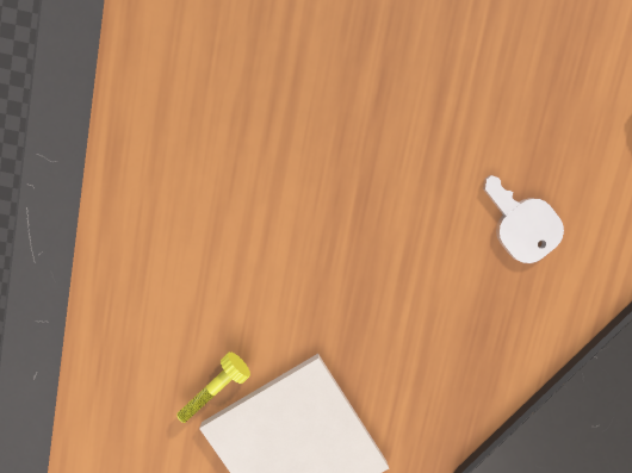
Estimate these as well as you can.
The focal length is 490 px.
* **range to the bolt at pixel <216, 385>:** 21.7 centimetres.
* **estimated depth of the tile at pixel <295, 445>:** 22.7 centimetres.
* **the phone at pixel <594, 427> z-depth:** 23.0 centimetres.
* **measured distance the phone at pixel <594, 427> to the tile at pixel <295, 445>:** 13.9 centimetres.
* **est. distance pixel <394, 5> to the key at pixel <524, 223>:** 10.9 centimetres.
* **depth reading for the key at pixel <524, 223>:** 22.1 centimetres.
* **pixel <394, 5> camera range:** 21.0 centimetres.
